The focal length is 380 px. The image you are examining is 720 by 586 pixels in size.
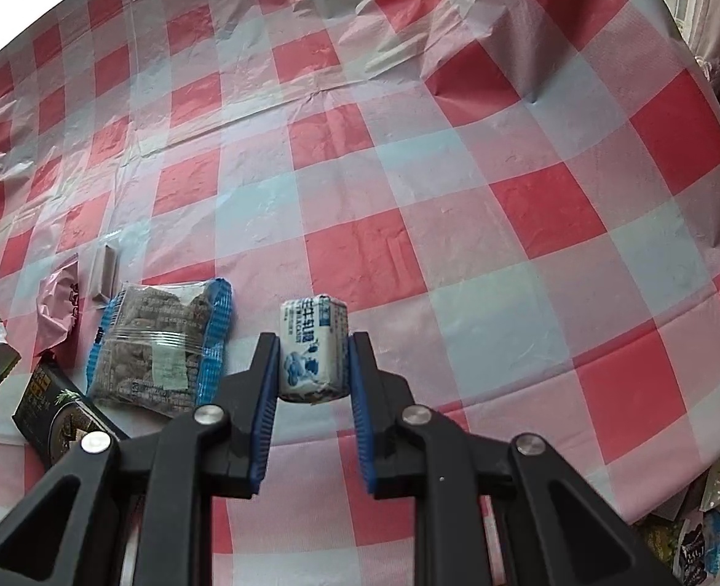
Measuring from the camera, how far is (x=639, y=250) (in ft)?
0.559

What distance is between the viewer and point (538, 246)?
18.5 cm

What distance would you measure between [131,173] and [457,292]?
0.928 feet

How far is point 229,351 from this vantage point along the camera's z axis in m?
0.186

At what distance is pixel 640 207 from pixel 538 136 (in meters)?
0.082

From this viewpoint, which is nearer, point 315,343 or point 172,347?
point 315,343

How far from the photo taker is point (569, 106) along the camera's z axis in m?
0.200

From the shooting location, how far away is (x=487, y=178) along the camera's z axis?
21.0 centimetres

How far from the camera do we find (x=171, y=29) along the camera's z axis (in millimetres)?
311

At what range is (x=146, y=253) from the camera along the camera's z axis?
229 millimetres

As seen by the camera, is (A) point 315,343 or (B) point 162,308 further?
(B) point 162,308

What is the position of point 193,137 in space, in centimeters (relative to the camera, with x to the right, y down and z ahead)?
(-14.0, -13.0, 28.0)

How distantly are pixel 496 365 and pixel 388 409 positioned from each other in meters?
0.093

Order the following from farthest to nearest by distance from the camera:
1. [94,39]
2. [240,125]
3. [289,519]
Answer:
[94,39], [240,125], [289,519]

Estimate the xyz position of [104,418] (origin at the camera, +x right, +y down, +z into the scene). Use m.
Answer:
(-0.137, 0.075, 0.166)

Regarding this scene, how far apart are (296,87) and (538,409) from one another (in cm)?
28.9

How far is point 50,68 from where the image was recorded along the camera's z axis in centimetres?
31.5

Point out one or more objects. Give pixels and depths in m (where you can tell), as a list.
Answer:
- dark packet [55, 412]: 0.165 m
- pink packet [59, 307]: 0.201 m
- small clear sachet [107, 273]
